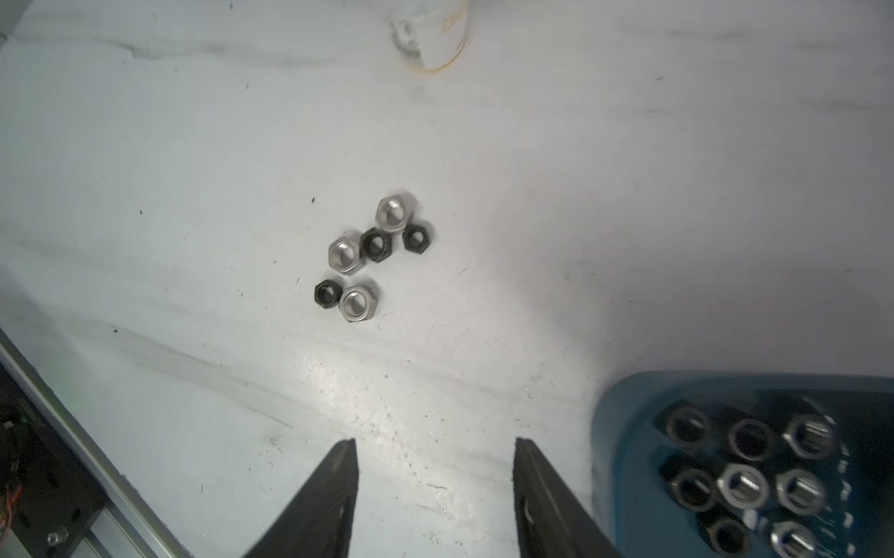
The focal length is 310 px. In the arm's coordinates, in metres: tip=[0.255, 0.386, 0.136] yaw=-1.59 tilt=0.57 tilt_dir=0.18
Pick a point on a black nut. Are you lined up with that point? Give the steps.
Black nut: pixel (374, 239)
Where the gripper would land: (463, 377)
Gap right in the image ~ -0.066 m
Gap up in the image ~ 0.090 m
Image right, in the arm's axes = (cos(yaw), sin(yaw)) = (cos(-1.59), sin(-1.59)) = (-0.019, -1.000)
Image up, in the arm's axes = (-sin(yaw), cos(yaw)) = (1.000, -0.019)
Move = gap right * image right + gap up * image up = -0.066 * (-0.019, -1.000) + 0.090 * (1.000, -0.019) = (0.091, 0.064) m
New position = tip + move = (0.255, 0.386) + (0.091, 0.064) = (0.346, 0.450) m
Distance to move = sqrt(0.091**2 + 0.064**2) = 0.111 m
Lined up (within 0.02 m)? 0.111 >= 0.02, so no
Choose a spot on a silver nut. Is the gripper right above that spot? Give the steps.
Silver nut: pixel (358, 301)
Where the gripper would land: (463, 377)
Gap right in the image ~ -0.075 m
Gap up in the image ~ 0.049 m
Image right, in the arm's axes = (cos(yaw), sin(yaw)) = (cos(-1.59), sin(-1.59)) = (-0.019, -1.000)
Image up, in the arm's axes = (-sin(yaw), cos(yaw)) = (1.000, -0.019)
Move = gap right * image right + gap up * image up = -0.075 * (-0.019, -1.000) + 0.049 * (1.000, -0.019) = (0.050, 0.074) m
New position = tip + move = (0.255, 0.386) + (0.050, 0.074) = (0.305, 0.460) m
Distance to move = sqrt(0.050**2 + 0.074**2) = 0.089 m
Lined up (within 0.02 m)? 0.089 >= 0.02, so no
